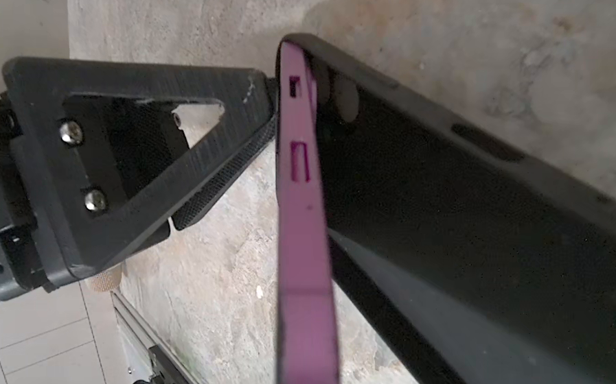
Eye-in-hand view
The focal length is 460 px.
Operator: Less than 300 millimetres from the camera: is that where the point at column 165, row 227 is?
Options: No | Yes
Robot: Yes
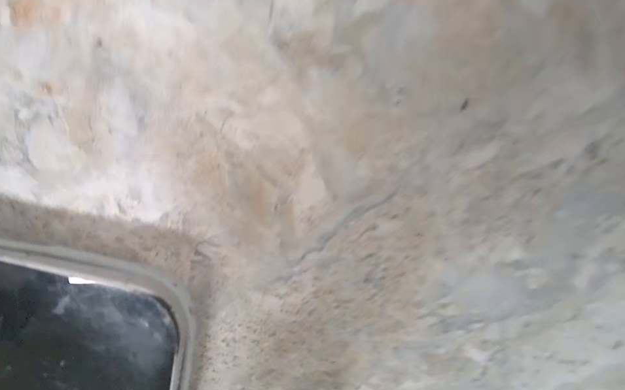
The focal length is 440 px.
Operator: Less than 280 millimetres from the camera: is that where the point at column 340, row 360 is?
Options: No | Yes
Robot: Yes
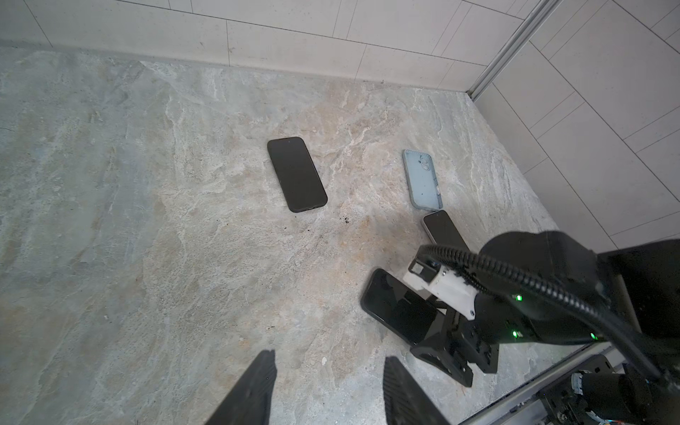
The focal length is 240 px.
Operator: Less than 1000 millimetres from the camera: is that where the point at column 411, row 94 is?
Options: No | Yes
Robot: Yes
